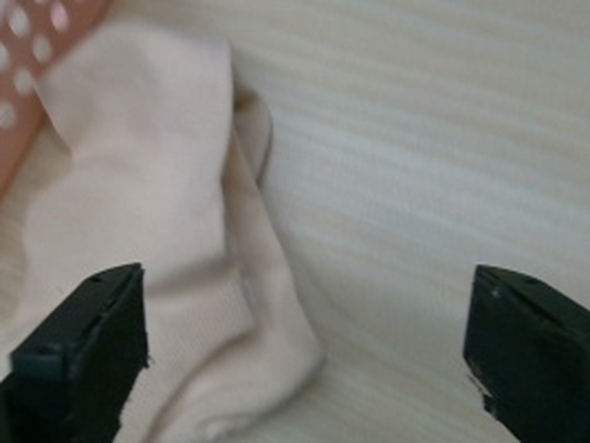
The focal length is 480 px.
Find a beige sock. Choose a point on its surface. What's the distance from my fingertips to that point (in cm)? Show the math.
Where the fingertips would meet: at (301, 292), depth ≈ 11.2 cm
Beige sock: at (135, 93), depth ≈ 19.6 cm
Ahead = object depth − fingertip depth = 19.6 − 11.2 = 8.4 cm
Right of the fingertips ≈ -6.1 cm
Down from the fingertips ≈ -7.6 cm
Distance = √(ahead² + right² + down²) = √(8.4² + (-6.1)² + (-7.6)²) = 12.9 cm
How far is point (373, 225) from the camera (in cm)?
17.9
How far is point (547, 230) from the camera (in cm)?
17.2
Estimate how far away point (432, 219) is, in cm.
17.7
